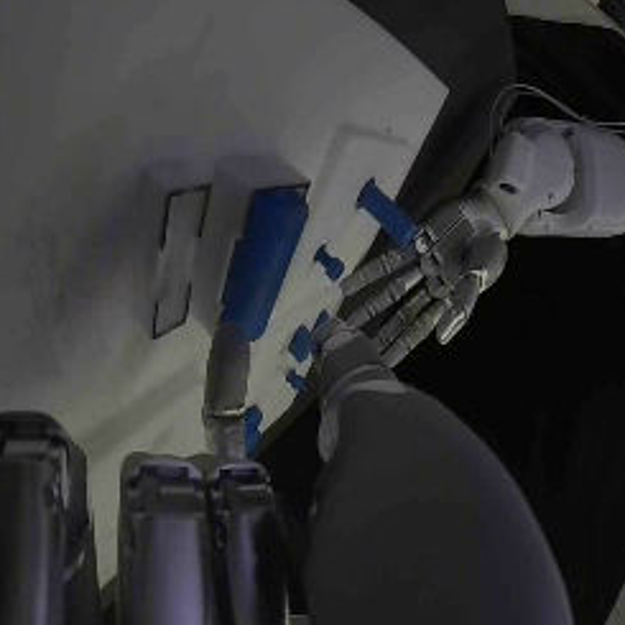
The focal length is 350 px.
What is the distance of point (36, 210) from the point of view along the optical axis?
0.260 ft

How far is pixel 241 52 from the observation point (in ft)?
0.374

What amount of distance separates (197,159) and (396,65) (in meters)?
0.146

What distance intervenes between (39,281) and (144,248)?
42mm

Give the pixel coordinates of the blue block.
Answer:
(256, 266)

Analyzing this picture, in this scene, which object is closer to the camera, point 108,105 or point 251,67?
point 108,105

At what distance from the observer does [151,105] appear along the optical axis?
0.097m

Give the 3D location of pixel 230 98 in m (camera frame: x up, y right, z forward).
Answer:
(0.066, -0.029, 0.122)

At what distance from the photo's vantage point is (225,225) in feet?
0.485

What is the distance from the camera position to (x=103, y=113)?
3.32 inches

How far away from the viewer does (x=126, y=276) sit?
12.3cm

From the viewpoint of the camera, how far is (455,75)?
1.013ft

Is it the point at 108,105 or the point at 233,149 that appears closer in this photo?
the point at 108,105

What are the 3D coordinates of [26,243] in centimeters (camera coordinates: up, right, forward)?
(2.1, -8.2, 8.0)

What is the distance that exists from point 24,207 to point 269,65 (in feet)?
0.316

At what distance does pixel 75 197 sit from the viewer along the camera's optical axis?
0.292 feet

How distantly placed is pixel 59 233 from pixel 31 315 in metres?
0.025
